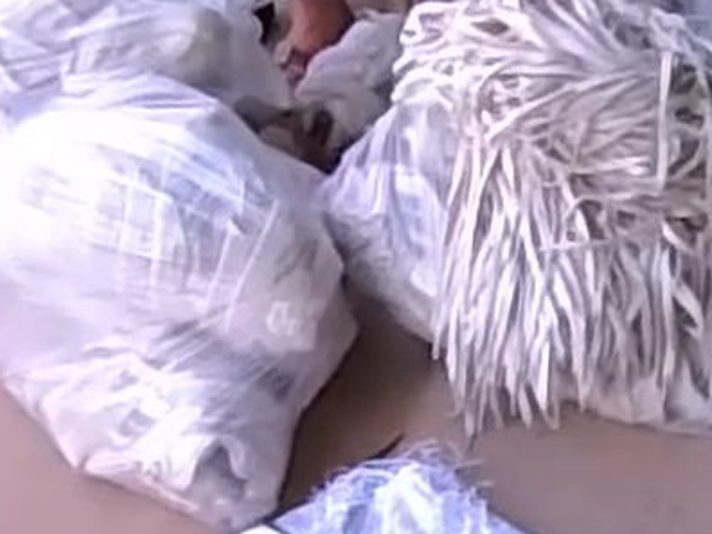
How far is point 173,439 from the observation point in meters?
1.298

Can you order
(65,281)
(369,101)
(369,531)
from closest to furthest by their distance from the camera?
(369,531) < (65,281) < (369,101)

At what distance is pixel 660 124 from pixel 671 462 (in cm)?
33.0

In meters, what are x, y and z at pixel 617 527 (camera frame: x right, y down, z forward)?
(0.241, 0.241, 1.244)

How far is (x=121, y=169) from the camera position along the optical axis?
1366mm

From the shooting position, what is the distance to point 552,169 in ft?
4.348

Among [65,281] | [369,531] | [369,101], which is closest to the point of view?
[369,531]

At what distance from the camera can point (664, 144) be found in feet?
4.295

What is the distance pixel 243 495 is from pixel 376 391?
0.718 feet

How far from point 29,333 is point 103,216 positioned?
6.48 inches

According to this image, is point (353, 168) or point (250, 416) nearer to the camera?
point (250, 416)

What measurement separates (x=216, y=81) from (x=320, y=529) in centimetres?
68.4

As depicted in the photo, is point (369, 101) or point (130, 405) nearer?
point (130, 405)

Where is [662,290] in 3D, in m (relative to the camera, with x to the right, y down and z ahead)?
(0.291, 0.022, 1.274)

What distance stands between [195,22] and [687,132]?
61.3 centimetres

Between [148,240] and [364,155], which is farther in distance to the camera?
[364,155]

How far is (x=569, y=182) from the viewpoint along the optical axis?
1324 mm

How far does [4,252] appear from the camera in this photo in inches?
55.14

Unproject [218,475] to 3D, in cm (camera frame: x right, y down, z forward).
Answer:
(-12.7, 19.4, 128.2)

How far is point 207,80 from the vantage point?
1694 mm

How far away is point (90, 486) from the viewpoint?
146.1cm

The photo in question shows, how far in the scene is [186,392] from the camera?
1305mm

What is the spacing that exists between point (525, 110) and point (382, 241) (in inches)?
7.84
